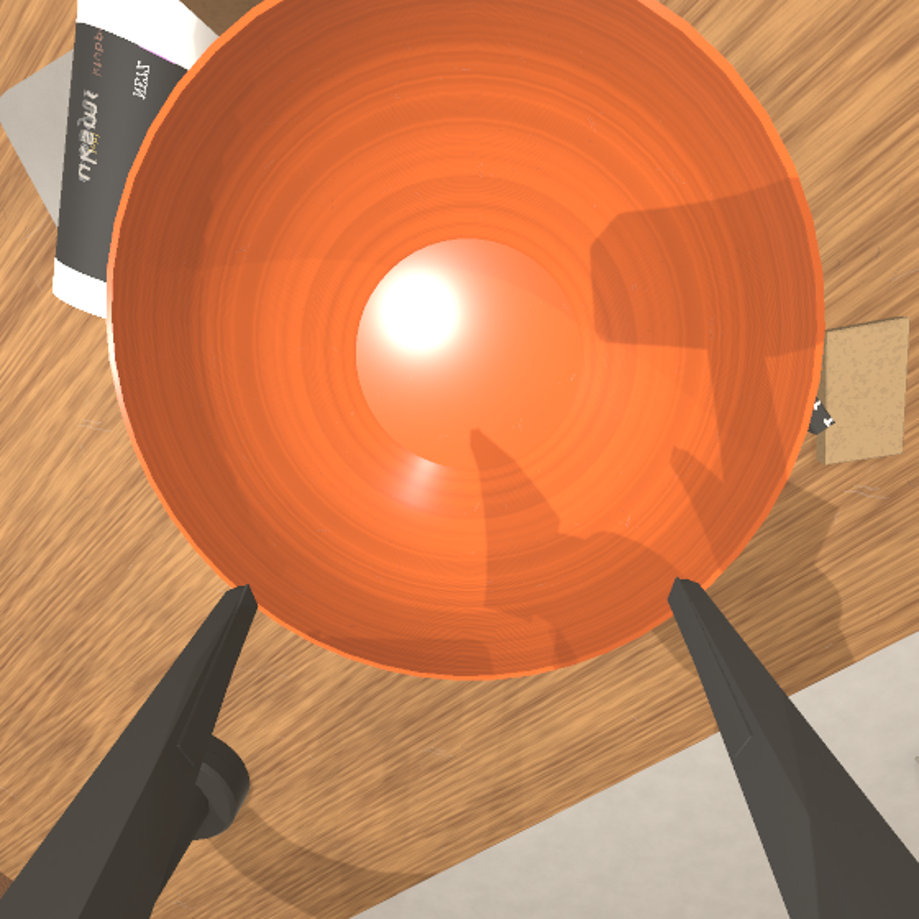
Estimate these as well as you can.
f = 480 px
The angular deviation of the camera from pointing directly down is 19 deg.
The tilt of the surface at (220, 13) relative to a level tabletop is 90 deg.
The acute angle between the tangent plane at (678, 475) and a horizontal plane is 65 deg.
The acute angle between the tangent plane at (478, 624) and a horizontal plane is 78 deg.
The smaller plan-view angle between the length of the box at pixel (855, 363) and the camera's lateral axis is 78 deg.
